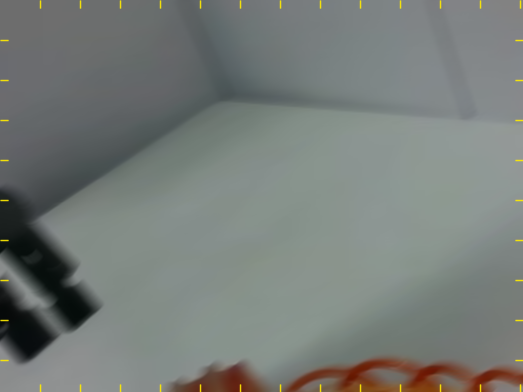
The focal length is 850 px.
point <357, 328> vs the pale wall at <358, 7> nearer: Point <357, 328>.
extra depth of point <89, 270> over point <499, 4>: 161 millimetres.
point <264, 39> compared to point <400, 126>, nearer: Point <400, 126>.
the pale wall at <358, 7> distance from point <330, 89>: 119 millimetres.
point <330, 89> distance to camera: 804 millimetres.
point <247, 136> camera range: 852 millimetres.
